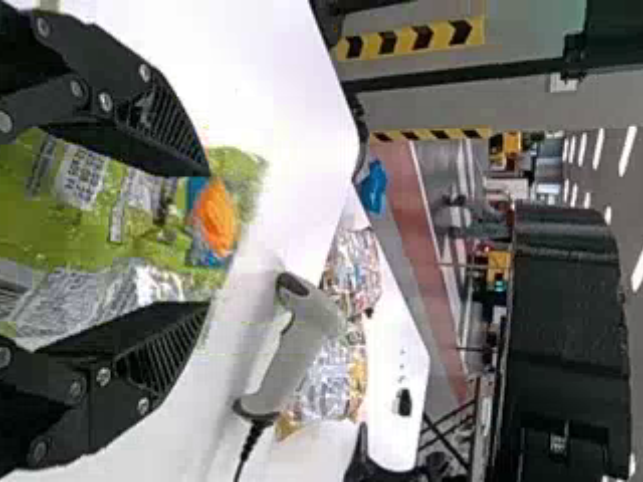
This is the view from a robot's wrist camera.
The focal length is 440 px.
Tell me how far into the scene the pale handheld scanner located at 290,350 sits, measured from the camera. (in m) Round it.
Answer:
0.46 m
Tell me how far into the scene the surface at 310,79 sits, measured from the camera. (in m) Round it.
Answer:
0.56 m
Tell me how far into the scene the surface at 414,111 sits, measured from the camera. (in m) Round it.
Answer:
2.55 m
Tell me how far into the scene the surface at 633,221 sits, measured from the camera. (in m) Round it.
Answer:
6.55 m
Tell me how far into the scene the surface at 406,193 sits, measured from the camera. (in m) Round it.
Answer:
3.86 m
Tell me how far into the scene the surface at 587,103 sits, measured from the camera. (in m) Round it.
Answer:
2.18 m
